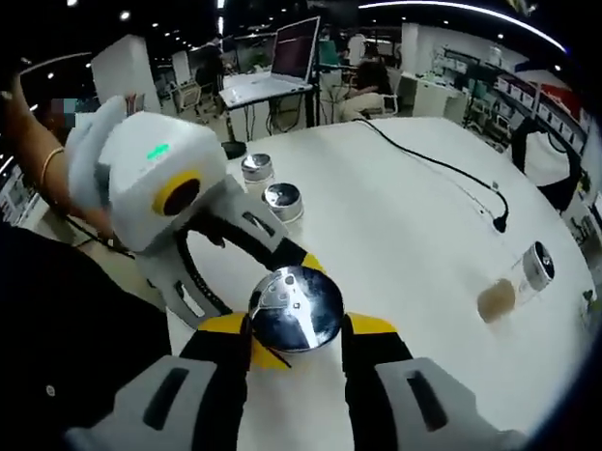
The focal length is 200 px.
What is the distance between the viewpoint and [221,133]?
100.85 inches

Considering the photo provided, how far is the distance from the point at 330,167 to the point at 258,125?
5.587 ft

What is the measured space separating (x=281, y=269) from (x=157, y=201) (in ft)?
0.259

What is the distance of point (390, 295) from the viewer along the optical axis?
22.5cm

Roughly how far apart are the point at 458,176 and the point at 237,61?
4.591 meters

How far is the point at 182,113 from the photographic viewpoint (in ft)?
12.225

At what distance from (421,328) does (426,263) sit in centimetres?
9.8

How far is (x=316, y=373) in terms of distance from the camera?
0.562 feet

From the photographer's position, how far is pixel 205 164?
0.259ft

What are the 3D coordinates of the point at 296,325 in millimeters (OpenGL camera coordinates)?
(-2, -54, -100)

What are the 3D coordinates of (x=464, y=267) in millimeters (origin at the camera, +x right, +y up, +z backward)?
(251, -66, -234)

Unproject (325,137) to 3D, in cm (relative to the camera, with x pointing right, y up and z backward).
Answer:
(6.7, 23.9, -51.7)

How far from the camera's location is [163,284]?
0.101m

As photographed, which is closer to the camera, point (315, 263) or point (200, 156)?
point (200, 156)

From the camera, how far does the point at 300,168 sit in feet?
1.369

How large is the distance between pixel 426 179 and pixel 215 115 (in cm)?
387.6

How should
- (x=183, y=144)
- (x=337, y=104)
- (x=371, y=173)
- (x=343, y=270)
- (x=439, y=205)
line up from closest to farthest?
(x=183, y=144), (x=343, y=270), (x=439, y=205), (x=371, y=173), (x=337, y=104)

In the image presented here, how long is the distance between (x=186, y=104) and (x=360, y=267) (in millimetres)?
4048

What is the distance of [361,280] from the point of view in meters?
0.243

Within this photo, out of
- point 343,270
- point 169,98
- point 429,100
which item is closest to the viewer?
point 343,270

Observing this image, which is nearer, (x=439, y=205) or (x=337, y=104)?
(x=439, y=205)

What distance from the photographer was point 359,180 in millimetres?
382

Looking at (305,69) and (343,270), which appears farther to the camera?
(305,69)
